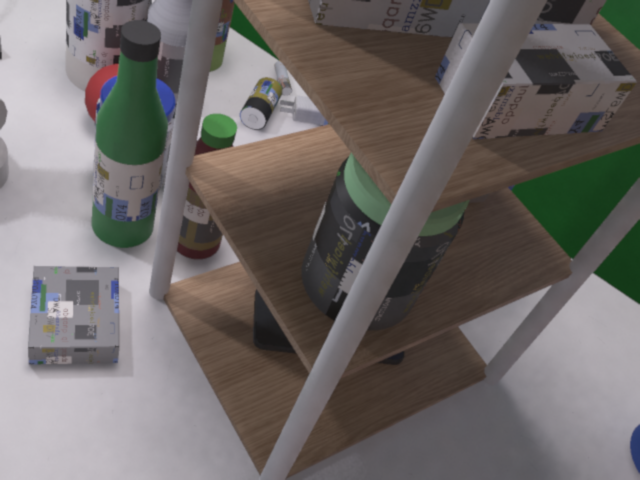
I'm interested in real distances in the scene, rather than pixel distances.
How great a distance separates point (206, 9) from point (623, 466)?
22.30 inches

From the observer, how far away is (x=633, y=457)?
0.736m

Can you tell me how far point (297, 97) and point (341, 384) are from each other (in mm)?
374

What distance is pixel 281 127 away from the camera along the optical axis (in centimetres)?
91.5

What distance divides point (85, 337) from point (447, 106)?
433mm

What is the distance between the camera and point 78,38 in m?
0.820

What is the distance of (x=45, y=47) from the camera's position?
899 millimetres

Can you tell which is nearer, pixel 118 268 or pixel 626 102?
pixel 626 102

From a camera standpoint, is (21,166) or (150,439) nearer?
(150,439)

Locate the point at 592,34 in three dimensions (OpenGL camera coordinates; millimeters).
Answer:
(159, 120, -450)

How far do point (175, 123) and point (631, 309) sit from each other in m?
0.574

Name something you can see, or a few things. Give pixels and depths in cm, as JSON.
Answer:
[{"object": "battery", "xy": [261, 103], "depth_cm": 88.3}, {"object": "plug", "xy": [303, 110], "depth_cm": 91.3}]

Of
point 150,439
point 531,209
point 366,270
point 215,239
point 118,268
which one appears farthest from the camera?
point 531,209

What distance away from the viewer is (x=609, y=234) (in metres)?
0.585

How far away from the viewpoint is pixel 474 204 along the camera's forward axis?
647 millimetres

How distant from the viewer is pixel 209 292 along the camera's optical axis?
0.731 meters

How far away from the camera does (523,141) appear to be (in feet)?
1.423

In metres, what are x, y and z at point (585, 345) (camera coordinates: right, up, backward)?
(0.281, -0.112, -0.819)
